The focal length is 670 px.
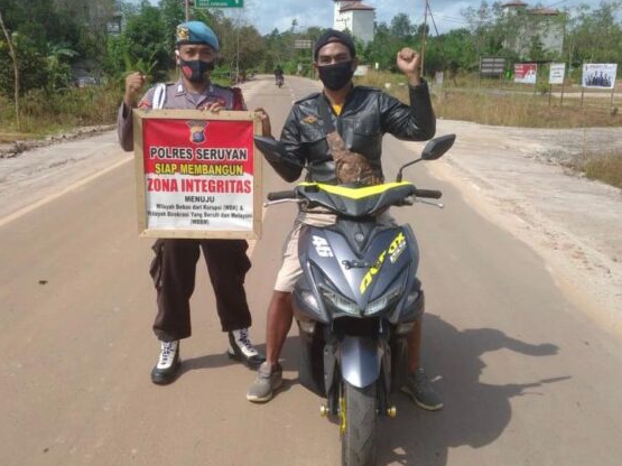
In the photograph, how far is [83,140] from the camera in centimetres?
1641

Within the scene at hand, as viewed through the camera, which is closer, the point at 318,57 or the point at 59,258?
the point at 318,57

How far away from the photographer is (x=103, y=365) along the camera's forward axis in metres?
3.80

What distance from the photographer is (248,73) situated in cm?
7647

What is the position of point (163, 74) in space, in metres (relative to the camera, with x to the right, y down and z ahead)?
(-8.57, -9.18, 38.24)

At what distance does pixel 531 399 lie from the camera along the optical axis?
11.9ft

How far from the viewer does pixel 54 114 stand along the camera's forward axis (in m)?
20.0

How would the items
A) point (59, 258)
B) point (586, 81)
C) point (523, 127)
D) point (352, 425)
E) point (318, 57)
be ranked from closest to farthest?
point (352, 425) → point (318, 57) → point (59, 258) → point (523, 127) → point (586, 81)

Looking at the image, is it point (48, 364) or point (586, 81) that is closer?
point (48, 364)

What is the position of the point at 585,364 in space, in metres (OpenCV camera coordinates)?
(1.63, 0.78, 4.05)

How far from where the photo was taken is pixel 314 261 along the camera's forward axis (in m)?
2.87

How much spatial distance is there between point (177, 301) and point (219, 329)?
0.81 meters

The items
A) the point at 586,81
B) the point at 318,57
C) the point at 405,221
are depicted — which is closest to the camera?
the point at 318,57

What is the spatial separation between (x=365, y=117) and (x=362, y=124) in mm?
46

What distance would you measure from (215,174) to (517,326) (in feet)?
7.75

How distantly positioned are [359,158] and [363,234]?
1.78 ft

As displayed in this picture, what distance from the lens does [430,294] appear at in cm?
518

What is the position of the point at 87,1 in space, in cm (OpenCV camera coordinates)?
(-2262, -2348, 6662)

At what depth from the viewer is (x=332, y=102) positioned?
336 cm

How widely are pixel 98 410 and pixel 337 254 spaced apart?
150cm

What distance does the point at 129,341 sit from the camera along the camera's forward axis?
4.16 m

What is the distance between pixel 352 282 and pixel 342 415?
1.91ft

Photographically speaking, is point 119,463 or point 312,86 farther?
point 312,86
